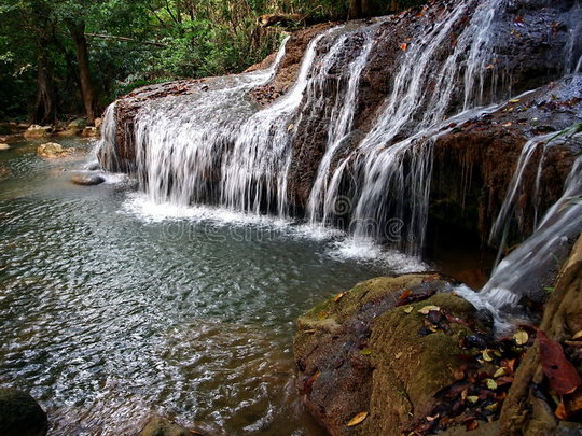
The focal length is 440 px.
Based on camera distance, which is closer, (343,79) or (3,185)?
(343,79)

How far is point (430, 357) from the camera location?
2.80 m

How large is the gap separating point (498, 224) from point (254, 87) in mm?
7404

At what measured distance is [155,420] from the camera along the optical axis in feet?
10.7

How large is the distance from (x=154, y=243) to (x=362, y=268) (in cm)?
347

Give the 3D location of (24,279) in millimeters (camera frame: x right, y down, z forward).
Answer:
(-3716, 855, 6060)

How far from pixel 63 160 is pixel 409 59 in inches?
425

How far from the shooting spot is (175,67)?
16.4m

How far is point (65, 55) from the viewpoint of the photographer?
18.8m

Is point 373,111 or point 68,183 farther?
point 68,183

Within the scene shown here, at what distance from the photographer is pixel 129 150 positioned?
11.1 metres

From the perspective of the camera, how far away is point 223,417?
3.58m

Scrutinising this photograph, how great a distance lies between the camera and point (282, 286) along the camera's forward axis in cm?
568

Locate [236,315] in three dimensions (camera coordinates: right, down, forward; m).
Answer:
(-0.63, 1.14, 5.07)

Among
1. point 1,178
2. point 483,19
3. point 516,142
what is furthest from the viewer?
point 1,178

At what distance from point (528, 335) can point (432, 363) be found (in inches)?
27.2

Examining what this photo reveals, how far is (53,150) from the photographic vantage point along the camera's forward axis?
14.3 meters

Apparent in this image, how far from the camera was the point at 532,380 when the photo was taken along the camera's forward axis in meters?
1.97

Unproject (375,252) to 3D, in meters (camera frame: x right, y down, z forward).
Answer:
(1.26, 0.51, 6.51)

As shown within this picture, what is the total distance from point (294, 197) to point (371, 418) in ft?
17.7

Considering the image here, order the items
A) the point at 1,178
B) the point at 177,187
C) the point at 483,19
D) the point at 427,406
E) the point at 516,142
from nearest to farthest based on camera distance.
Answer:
the point at 427,406 < the point at 516,142 < the point at 483,19 < the point at 177,187 < the point at 1,178

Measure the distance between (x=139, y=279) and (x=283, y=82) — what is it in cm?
663

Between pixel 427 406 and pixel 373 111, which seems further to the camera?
pixel 373 111
